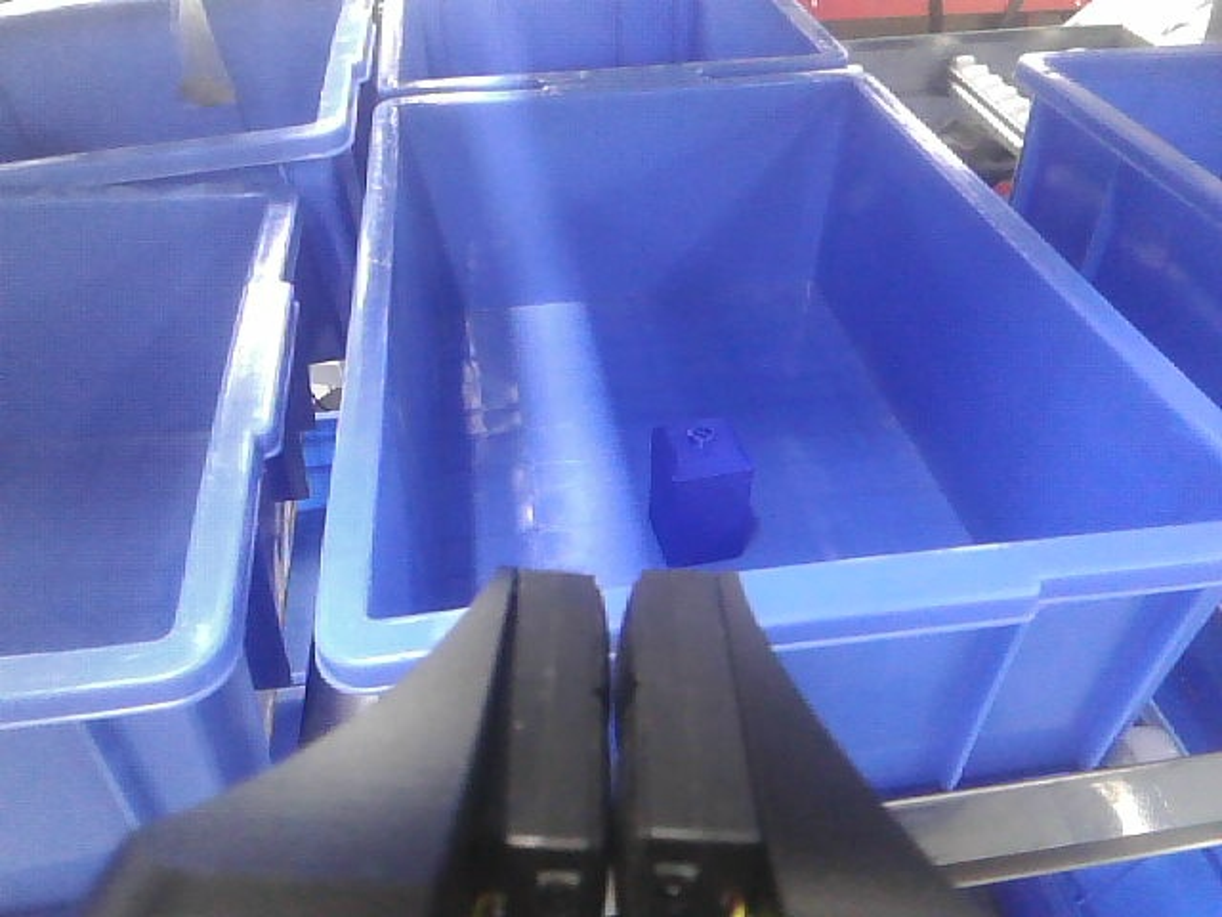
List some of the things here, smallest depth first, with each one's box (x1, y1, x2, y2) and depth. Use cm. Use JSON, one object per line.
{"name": "blue box", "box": [649, 418, 754, 565], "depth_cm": 49.4}
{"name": "blue plastic bin", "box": [315, 73, 1222, 791], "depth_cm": 52.7}
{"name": "blue plastic bin", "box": [0, 185, 296, 913], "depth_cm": 58.3}
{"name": "blue plastic bin", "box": [1014, 48, 1222, 403], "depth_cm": 58.9}
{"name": "blue plastic bin", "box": [0, 0, 372, 359], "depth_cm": 82.0}

